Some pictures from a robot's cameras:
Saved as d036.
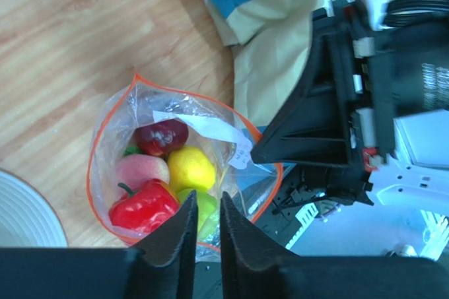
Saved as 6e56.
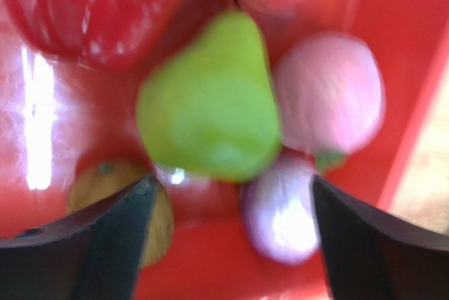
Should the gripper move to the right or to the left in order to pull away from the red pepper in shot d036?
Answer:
Right.
